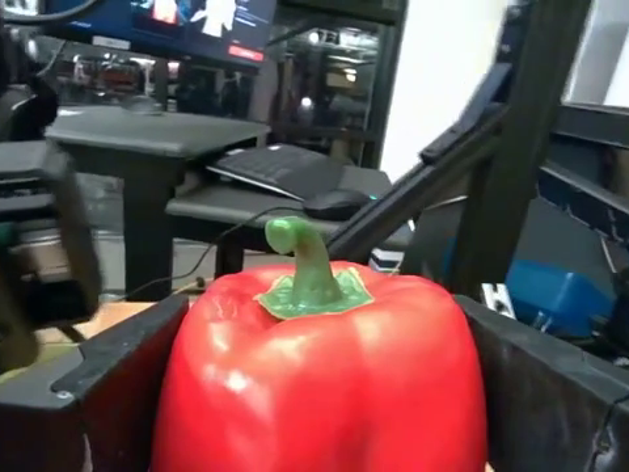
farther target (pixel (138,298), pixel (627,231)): pixel (138,298)
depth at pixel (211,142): 673 millimetres
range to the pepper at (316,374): 71 millimetres
